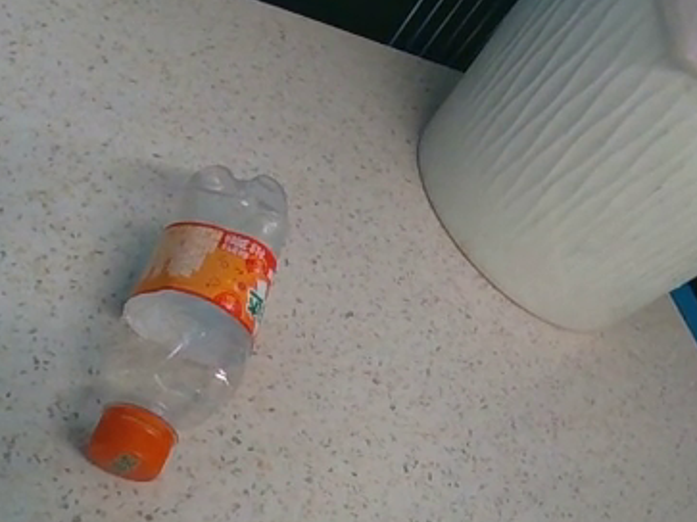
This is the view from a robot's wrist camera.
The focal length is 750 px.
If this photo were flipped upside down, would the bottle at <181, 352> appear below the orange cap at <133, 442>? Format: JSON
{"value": "yes"}

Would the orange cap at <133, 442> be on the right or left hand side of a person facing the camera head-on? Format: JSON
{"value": "right"}

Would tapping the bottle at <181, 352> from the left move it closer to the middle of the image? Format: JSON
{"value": "yes"}

